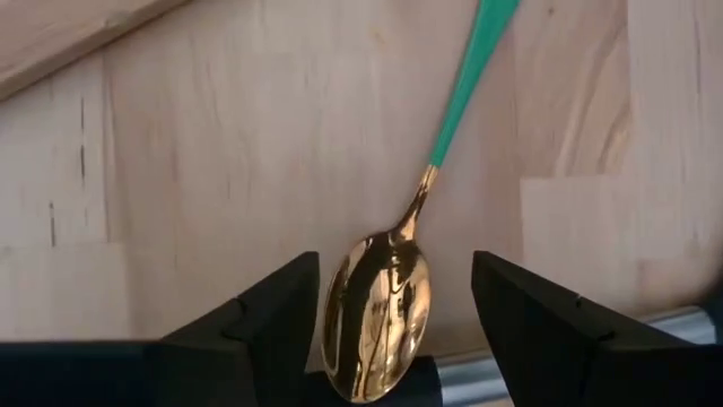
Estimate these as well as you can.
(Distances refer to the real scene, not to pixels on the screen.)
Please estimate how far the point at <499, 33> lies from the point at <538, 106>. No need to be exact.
It comes to 3 cm.

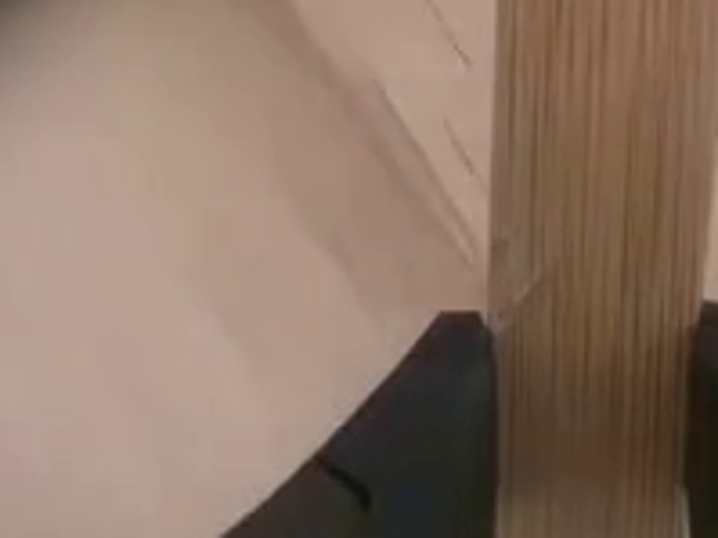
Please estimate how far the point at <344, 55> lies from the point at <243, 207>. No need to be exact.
It comes to 3 cm.

